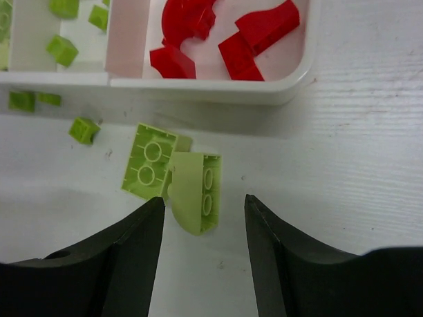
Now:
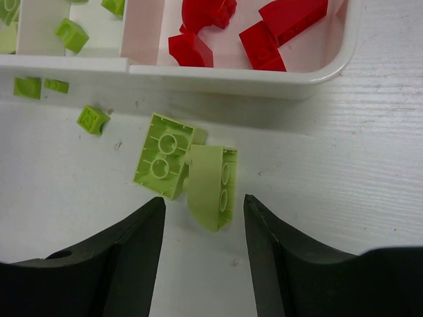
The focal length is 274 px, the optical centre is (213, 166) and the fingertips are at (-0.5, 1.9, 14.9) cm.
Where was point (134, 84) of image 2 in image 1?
[122, 95]
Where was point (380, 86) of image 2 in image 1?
[353, 91]
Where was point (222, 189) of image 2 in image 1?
[205, 194]
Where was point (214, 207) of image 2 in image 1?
[197, 211]
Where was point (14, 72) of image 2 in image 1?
[8, 87]
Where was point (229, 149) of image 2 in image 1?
[211, 155]
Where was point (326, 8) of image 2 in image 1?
[298, 18]
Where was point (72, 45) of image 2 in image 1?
[62, 60]
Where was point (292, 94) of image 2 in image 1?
[269, 101]
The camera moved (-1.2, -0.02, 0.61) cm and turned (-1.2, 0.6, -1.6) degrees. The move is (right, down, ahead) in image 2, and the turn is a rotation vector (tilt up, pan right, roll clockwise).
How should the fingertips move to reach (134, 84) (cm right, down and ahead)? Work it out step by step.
Same point in image 1: (122, 95)
Lens distortion: small
Corrected for the turn = (122, 95) rotated by (1.2, -0.6, 1.6) degrees = (120, 86)
Disparity in x = 120 - 134 = -14 px
Pixels from centre = 120 - 213 = -93 px
Depth = (focal length * move right - pixels from centre * move ahead) / disparity = (274 * (-1.2) - (-93) * 0.61) / (-14) = (-328.8 - (-56.73)) / (-14) = -272.07 / (-14) = 19.4 cm
Right of the camera = (x - centre x) * depth / focal length = (134 - 213) * 19.4 / 274 = -5.6 cm
Down from the camera = (y - centre y) * depth / focal length = (84 - 166) * 19.4 / 274 = -5.8 cm
From the fingertips = (right, down, depth) - fingertips = (-5.6, -5.8, 19.4) - (-0.5, 1.9, 14.9) = (-5.1, -7.7, 4.5) cm
Would the fingertips close on that exact spot? no
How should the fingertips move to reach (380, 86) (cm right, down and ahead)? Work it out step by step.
Same point in image 1: (353, 91)
Lens distortion: small
Corrected for the turn = (353, 91) rotated by (1.2, -0.6, 1.6) degrees = (352, 89)
Disparity in x = 352 - 380 = -28 px
Pixels from centre = 352 - 213 = 139 px
Depth = (focal length * move right - pixels from centre * move ahead) / disparity = (274 * (-1.2) - 139 * 0.61) / (-28) = (-328.8 - 84.79) / (-28) = -413.59 / (-28) = 14.8 cm
Right of the camera = (x - centre x) * depth / focal length = (380 - 213) * 14.8 / 274 = 9.0 cm
Down from the camera = (y - centre y) * depth / focal length = (86 - 166) * 14.8 / 274 = -4.3 cm
From the fingertips = (right, down, depth) - fingertips = (9.0, -4.3, 14.8) - (-0.5, 1.9, 14.9) = (9.5, -6.2, -0.1) cm
Would the fingertips close on that exact spot? no
